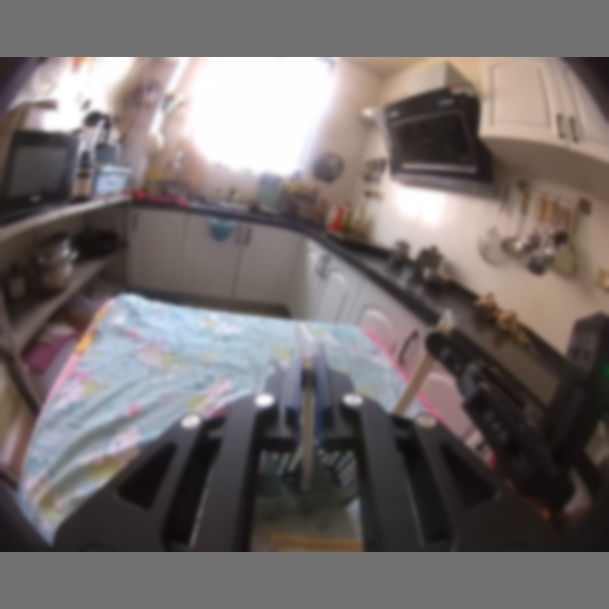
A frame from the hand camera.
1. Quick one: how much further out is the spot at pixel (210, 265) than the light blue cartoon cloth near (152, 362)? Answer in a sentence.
I'd say 1.166 m.
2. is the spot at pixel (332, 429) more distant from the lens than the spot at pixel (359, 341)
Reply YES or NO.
NO
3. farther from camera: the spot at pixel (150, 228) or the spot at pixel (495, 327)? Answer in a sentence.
The spot at pixel (150, 228) is the more distant one.
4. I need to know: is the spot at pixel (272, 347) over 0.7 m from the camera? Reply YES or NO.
NO
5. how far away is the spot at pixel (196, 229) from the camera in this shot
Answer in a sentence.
I'd estimate 1.398 m.
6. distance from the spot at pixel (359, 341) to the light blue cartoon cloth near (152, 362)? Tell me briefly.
Looks like 0.546 m.
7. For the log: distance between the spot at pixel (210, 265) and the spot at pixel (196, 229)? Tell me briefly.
Roughly 0.271 m.
